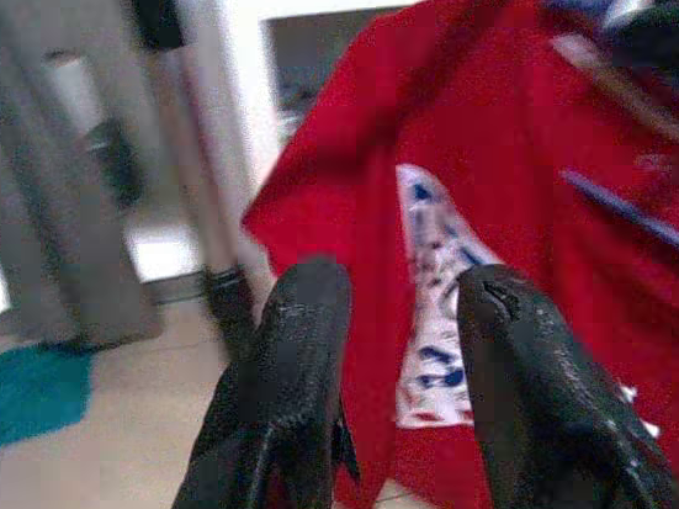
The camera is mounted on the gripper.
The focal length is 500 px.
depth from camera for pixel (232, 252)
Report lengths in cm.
30.0
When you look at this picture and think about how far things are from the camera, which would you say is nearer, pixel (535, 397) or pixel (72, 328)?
pixel (535, 397)
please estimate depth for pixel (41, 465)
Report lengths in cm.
97.9
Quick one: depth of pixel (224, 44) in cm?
71.5
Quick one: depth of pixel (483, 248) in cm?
30.9
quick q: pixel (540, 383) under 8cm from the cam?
yes
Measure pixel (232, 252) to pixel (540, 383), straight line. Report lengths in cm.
25.3
